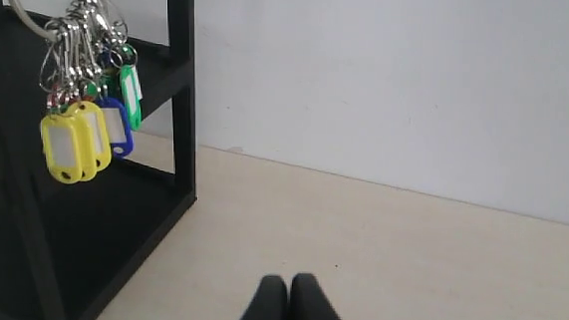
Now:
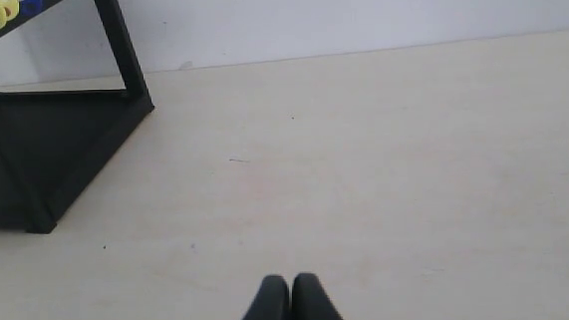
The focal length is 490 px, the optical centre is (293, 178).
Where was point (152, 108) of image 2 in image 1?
[194, 200]
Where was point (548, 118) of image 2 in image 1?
out of view
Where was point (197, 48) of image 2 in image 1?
[253, 139]
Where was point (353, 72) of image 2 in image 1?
[401, 220]
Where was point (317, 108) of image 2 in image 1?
[360, 261]
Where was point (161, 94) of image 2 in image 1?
[205, 181]
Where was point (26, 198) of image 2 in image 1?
[53, 319]
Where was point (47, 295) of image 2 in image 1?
out of view
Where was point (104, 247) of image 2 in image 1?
out of view
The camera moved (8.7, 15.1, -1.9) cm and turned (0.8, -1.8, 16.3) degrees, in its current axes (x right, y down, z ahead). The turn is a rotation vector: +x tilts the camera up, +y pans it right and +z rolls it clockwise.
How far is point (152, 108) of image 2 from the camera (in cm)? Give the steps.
Same point in image 1: (194, 200)
Lens distortion: small
Corrected for the turn = (194, 200) rotated by (-0.8, 1.8, -16.3) degrees = (221, 231)
Shift in y = 231 - 108 = 123 px
Pixels from centre = 231 - 178 = 53 px
Depth = (focal length × move down - pixels from centre × move ahead) / shift = (490 × 15.1 - 53 × (-1.9)) / 123 = (7399 - (-100.7)) / 123 = 7499.7 / 123 = 61.0 cm
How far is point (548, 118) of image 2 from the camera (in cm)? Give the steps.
Same point in image 1: out of view, so can't triangulate
Depth ≈ 47.4 cm
